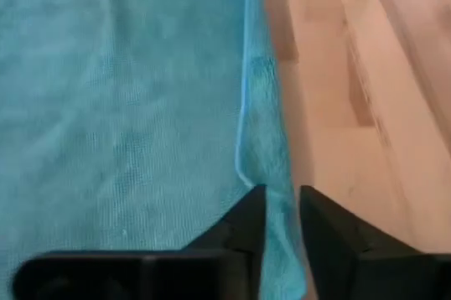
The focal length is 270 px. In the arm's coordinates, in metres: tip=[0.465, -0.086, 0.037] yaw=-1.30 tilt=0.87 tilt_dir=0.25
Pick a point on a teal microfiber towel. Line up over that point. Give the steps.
Teal microfiber towel: at (119, 124)
Going straight down, the gripper lands at: (279, 225)
Offset right in the image ≈ -0.103 m
Offset up in the image ≈ 0.065 m
Image right, in the arm's axes = (cos(yaw), sin(yaw)) = (cos(-1.30), sin(-1.30)) = (0.267, -0.964)
Image up, in the arm's axes = (-sin(yaw), cos(yaw)) = (0.964, 0.267)
Move = offset right * image right + offset up * image up = -0.103 * (0.267, -0.964) + 0.065 * (0.964, 0.267) = (0.035, 0.117) m
Target = tip + move = (0.465, -0.086) + (0.035, 0.117) = (0.500, 0.031) m
Length of the move = sqrt(0.035^2 + 0.117^2) = 0.122 m
Lined up to begin with (within 0.02 m)? 0.122 >= 0.02, so no
